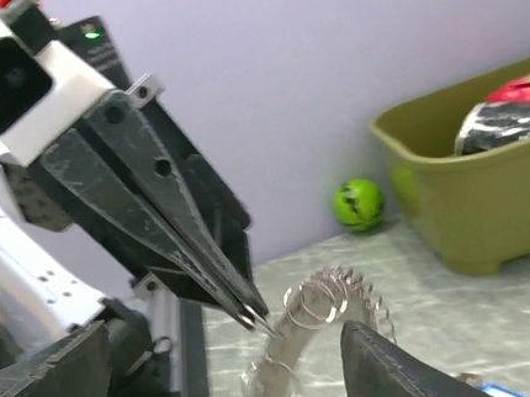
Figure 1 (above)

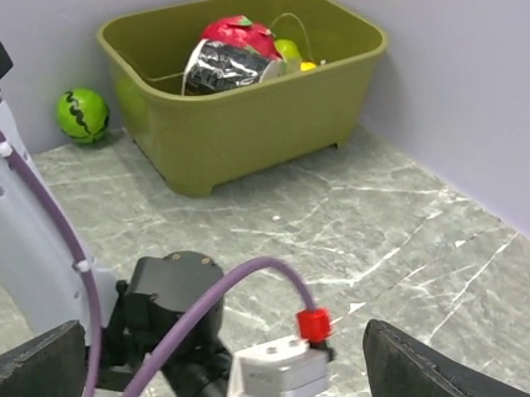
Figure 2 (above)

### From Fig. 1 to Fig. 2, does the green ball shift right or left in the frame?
left

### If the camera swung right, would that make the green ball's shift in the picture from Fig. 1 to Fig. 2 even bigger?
yes

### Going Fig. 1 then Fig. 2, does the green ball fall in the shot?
no

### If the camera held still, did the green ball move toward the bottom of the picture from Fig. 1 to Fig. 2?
no

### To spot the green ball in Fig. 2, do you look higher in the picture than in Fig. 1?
yes

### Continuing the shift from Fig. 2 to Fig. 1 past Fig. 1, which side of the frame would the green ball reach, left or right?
right

